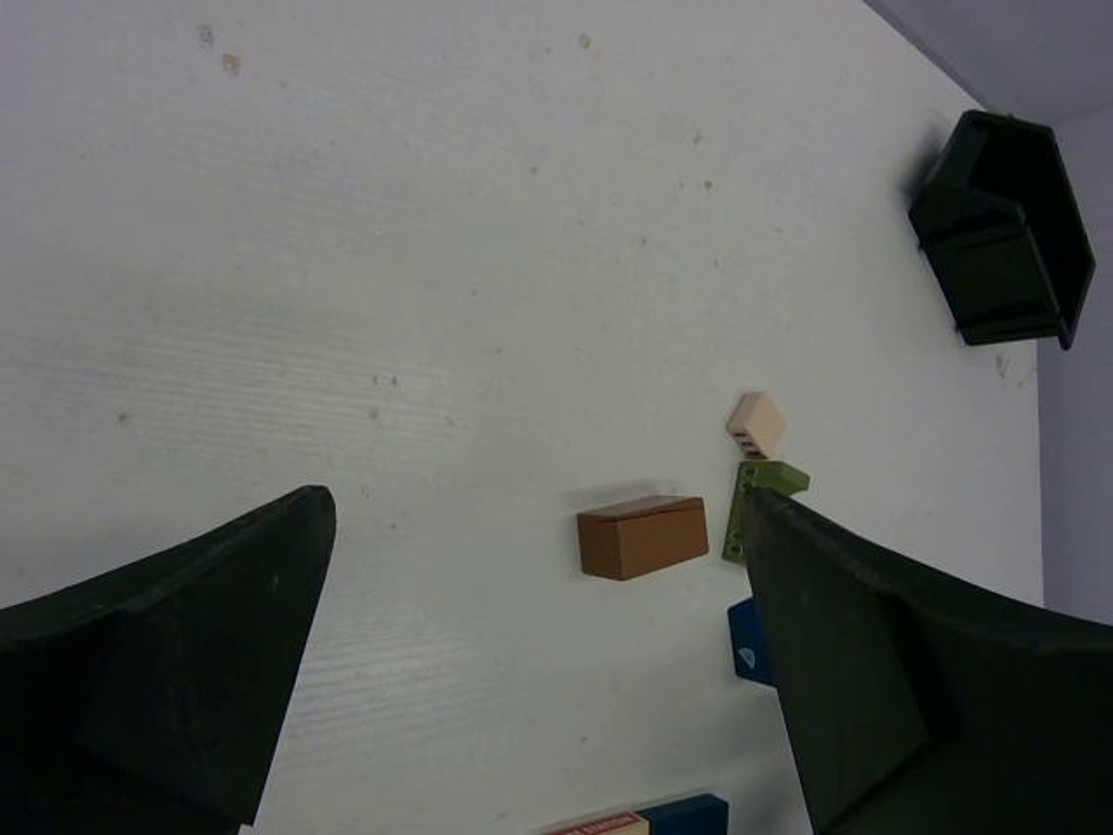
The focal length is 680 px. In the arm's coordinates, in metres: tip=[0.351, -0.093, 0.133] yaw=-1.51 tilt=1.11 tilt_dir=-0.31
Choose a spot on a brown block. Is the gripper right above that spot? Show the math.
Brown block: pixel (647, 534)
Spot straight below the gripper: (330, 530)
Gap right in the picture: about 0.140 m
Gap up in the picture: about -0.003 m
Picture right, in the arm's axes = (cos(yaw), sin(yaw)) = (cos(-1.51), sin(-1.51)) = (0.061, -0.998)
Picture up, in the arm's axes = (-sin(yaw), cos(yaw)) = (0.998, 0.061)
Move = gap right * picture right + gap up * picture up = 0.140 * (0.061, -0.998) + (-0.003) * (0.998, 0.061) = (0.006, -0.140) m
Goal = tip + move = (0.351, -0.093) + (0.006, -0.140) = (0.357, -0.233) m
Distance to move = sqrt(0.006^2 + (-0.140)^2) = 0.140 m
Lined up (within 0.02 m)? 0.140 >= 0.02, so no
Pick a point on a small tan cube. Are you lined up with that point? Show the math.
Small tan cube: pixel (755, 425)
Spot straight below the gripper: (330, 530)
Gap right in the picture: about 0.242 m
Gap up in the picture: about 0.060 m
Picture right, in the arm's axes = (cos(yaw), sin(yaw)) = (cos(-1.51), sin(-1.51)) = (0.061, -0.998)
Picture up, in the arm's axes = (-sin(yaw), cos(yaw)) = (0.998, 0.061)
Move = gap right * picture right + gap up * picture up = 0.242 * (0.061, -0.998) + 0.060 * (0.998, 0.061) = (0.075, -0.238) m
Goal = tip + move = (0.351, -0.093) + (0.075, -0.238) = (0.426, -0.331) m
Distance to move = sqrt(0.075^2 + (-0.238)^2) = 0.250 m
Lined up (within 0.02 m)? 0.250 >= 0.02, so no
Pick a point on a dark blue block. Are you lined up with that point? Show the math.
Dark blue block: pixel (748, 639)
Spot straight below the gripper: (330, 530)
Gap right in the picture: about 0.240 m
Gap up in the picture: about -0.063 m
Picture right, in the arm's axes = (cos(yaw), sin(yaw)) = (cos(-1.51), sin(-1.51)) = (0.061, -0.998)
Picture up, in the arm's axes = (-sin(yaw), cos(yaw)) = (0.998, 0.061)
Move = gap right * picture right + gap up * picture up = 0.240 * (0.061, -0.998) + (-0.063) * (0.998, 0.061) = (-0.048, -0.243) m
Goal = tip + move = (0.351, -0.093) + (-0.048, -0.243) = (0.303, -0.336) m
Distance to move = sqrt((-0.048)^2 + (-0.243)^2) = 0.248 m
Lined up (within 0.02 m)? 0.248 >= 0.02, so no
